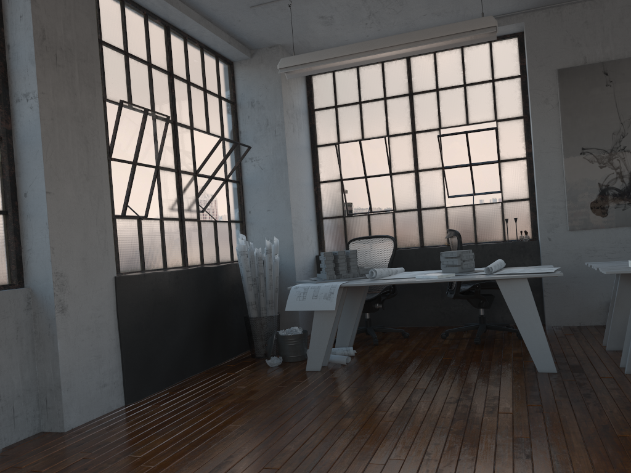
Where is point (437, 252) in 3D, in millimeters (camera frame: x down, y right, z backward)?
(6, 1380, -6196)

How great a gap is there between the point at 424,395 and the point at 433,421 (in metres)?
0.52

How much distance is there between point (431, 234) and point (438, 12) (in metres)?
2.38

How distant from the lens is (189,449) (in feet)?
9.31

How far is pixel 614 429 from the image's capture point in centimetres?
269

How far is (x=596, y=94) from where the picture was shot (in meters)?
5.44

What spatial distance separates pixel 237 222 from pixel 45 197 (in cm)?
290

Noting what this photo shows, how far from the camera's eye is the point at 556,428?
9.00 feet

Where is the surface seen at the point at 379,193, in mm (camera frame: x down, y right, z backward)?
(-705, 775, -6637)

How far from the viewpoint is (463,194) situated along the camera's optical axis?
653 cm

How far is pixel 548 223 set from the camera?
5.64 m

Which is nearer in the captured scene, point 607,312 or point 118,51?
point 118,51

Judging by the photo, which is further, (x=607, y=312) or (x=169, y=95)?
(x=607, y=312)

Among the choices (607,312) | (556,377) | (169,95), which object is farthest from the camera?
(607,312)

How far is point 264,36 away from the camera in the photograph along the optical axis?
5755 millimetres

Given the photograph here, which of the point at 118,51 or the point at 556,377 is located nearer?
the point at 556,377

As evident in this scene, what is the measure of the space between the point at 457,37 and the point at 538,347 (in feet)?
8.09

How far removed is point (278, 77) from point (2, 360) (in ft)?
13.4

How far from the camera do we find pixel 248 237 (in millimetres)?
6217

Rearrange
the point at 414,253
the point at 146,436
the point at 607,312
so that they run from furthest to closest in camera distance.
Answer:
the point at 414,253 → the point at 607,312 → the point at 146,436

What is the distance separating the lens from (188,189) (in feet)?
17.1

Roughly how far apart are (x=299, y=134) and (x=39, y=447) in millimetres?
4416

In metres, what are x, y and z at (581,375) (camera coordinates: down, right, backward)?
(0.84, 1.80, -3.70)
